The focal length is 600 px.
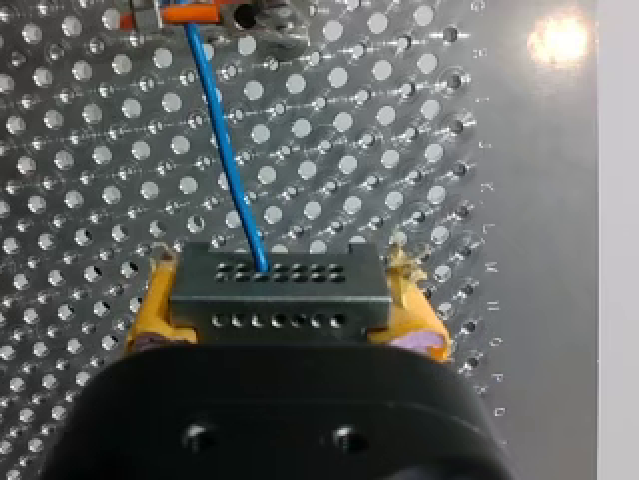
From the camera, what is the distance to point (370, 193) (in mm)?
292

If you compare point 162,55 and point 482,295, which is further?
point 482,295

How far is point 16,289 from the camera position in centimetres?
31.2

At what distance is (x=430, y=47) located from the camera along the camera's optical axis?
0.273m

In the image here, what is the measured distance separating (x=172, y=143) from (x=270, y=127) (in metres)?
0.049

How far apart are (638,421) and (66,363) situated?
1.038 ft

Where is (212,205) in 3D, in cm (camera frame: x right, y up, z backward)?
(-5.4, 1.8, -29.7)

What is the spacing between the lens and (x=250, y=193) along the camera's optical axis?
29.6 cm

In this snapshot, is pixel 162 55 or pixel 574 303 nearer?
pixel 162 55

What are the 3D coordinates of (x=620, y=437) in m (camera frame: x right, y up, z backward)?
(0.165, -0.108, -0.341)

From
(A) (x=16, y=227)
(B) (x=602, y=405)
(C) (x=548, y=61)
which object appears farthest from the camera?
(B) (x=602, y=405)

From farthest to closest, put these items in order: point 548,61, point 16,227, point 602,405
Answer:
point 602,405 → point 16,227 → point 548,61

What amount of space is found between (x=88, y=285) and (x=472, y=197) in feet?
0.658

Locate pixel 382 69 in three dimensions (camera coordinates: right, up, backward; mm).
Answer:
(28, 78, -276)

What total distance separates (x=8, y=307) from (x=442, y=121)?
24.5cm

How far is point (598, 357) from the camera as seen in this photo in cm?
31.3

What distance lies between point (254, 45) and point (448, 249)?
13.4 centimetres

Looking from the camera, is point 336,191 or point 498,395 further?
point 498,395

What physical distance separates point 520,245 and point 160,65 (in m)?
0.192

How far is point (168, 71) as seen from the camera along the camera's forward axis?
0.279 meters

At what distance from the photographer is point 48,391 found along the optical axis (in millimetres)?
329

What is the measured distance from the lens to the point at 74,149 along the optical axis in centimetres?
29.0

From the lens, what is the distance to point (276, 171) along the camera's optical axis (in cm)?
29.1
